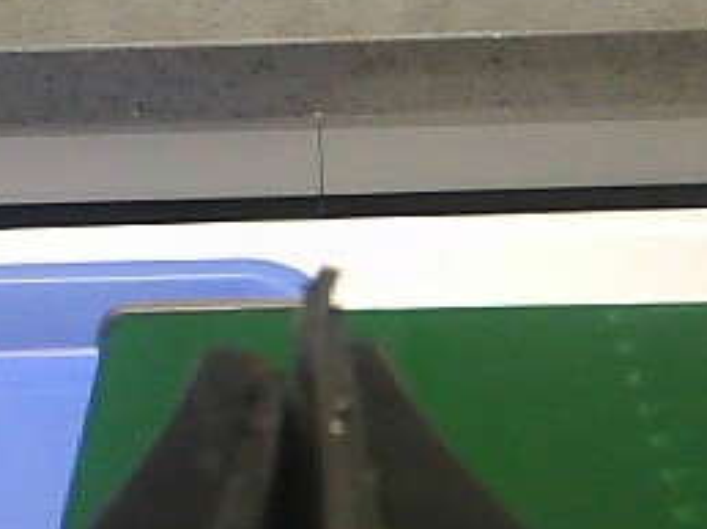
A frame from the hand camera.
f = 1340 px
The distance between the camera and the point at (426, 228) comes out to 63.6 cm.
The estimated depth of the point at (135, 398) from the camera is 42.7 cm.
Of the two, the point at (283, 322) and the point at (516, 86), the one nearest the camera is the point at (283, 322).
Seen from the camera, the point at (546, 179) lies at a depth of 65.1 cm.
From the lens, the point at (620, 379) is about 43.5 cm away.
